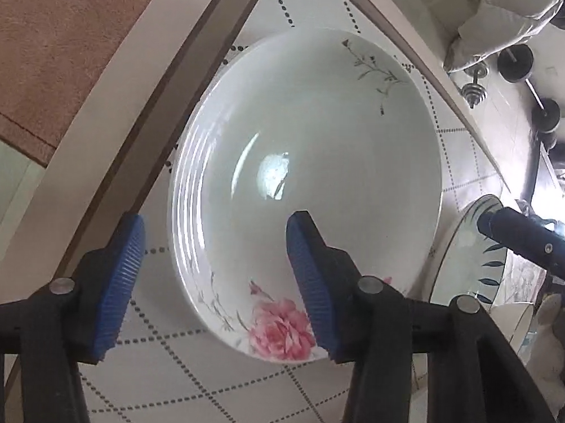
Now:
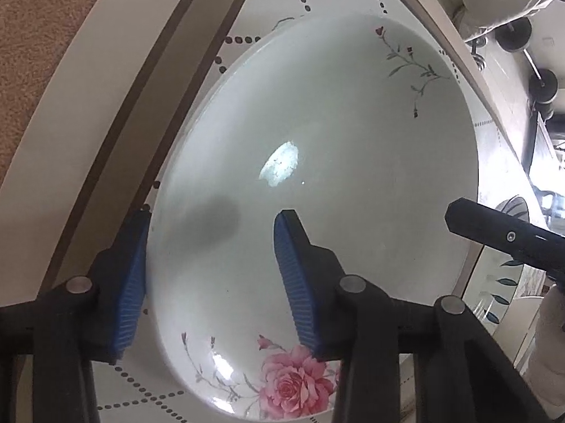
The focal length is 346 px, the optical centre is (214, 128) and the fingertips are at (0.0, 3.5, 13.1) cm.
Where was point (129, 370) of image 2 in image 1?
[141, 306]
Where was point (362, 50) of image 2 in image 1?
[334, 59]
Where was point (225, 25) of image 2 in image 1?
[230, 37]
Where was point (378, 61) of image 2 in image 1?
[347, 67]
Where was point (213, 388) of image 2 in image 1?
[210, 312]
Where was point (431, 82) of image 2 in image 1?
[393, 85]
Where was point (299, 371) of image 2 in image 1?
[285, 322]
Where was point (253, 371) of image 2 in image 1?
[245, 312]
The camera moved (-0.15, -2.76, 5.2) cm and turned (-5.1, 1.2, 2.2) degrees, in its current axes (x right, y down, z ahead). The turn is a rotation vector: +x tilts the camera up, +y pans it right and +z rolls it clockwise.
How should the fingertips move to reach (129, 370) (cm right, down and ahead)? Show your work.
In image 1: (141, 306)
Lens distortion: too large to triangulate
Estimated depth ~ 13.0 cm
Right of the camera ~ -4.0 cm
Down from the camera ~ 11.4 cm
From the fingertips = (right, down, depth) - fingertips = (-4.0, 11.4, 13.0) - (0.0, 3.5, 13.1) = (-4.0, 7.9, -0.1) cm
Between the fingers? no
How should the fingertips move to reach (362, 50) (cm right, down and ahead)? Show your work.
In image 1: (334, 59)
Lens distortion: too large to triangulate
Estimated depth ~ 14.1 cm
Right of the camera ~ 6.6 cm
Down from the camera ~ -3.5 cm
From the fingertips = (right, down, depth) - fingertips = (6.6, -3.5, 14.1) - (0.0, 3.5, 13.1) = (6.6, -7.0, 1.0) cm
Between the fingers? no
